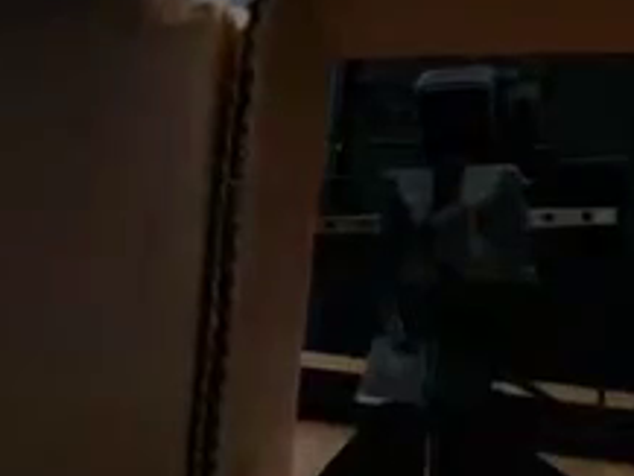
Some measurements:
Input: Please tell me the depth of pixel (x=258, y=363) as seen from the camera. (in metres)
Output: 0.089
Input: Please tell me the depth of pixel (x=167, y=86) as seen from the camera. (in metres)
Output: 0.067
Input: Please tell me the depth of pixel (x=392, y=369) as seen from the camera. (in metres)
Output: 0.737
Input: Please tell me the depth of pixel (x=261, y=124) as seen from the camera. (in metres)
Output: 0.075
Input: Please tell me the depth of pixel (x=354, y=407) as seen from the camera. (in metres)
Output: 0.740
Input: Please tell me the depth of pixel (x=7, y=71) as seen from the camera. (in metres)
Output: 0.065
